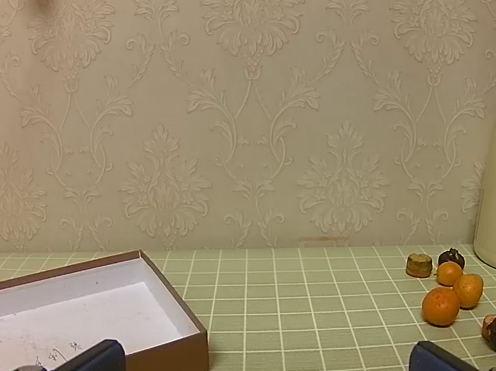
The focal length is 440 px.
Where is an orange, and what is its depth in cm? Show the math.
Location: (441, 304)
Edges: (434, 325), (446, 287)
Size in the image = sqrt((446 - 434)^2 + (325 - 287)^2) = 40 px
Actual size: about 4.2 cm
Distance from the camera = focal length * actual size / size in the image = 440 * 4.2 / 40 = 46.2 cm
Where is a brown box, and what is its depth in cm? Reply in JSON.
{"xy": [43, 317], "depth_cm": 45.6}
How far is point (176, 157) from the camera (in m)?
0.609
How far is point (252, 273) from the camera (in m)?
0.570
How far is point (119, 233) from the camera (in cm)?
64.4
